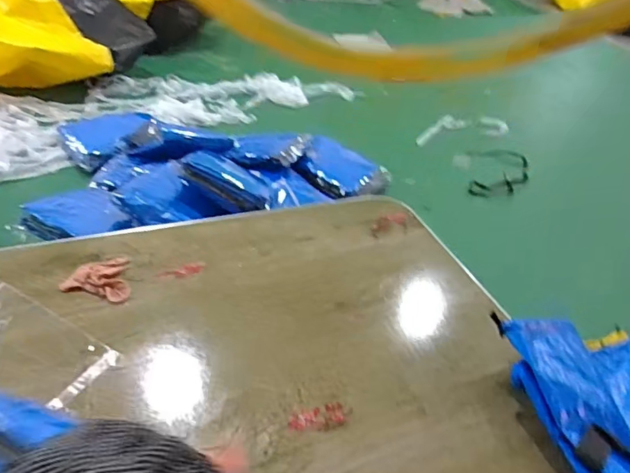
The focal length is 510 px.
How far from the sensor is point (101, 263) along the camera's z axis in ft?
2.311

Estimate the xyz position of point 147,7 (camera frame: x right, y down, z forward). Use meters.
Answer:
(-0.779, -1.063, 2.377)

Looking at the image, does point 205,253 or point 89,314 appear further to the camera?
point 205,253

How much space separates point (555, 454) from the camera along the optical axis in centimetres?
57.6

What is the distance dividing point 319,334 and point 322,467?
18.0 cm

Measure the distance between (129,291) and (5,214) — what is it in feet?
3.506

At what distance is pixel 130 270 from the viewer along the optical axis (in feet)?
2.321

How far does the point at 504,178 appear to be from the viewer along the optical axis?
2.076 meters

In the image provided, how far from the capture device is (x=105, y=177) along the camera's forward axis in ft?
5.029

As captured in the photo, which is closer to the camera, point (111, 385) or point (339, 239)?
point (111, 385)

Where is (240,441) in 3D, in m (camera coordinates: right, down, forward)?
(-0.079, 0.216, 0.541)

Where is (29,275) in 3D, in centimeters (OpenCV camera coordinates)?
(-38.1, 5.2, 68.4)

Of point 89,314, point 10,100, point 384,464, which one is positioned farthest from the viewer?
point 10,100

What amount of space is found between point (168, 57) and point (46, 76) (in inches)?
35.14

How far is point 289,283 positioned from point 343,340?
4.77 inches

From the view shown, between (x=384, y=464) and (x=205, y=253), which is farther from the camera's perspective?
(x=205, y=253)

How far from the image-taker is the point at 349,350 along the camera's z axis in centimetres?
66.2

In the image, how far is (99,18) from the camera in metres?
2.163

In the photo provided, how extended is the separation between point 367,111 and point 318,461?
2049 millimetres

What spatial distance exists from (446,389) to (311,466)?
0.667 feet

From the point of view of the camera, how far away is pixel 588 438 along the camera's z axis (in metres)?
0.558

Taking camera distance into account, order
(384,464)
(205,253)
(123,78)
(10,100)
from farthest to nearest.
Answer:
(123,78), (10,100), (205,253), (384,464)

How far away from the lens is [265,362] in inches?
24.64
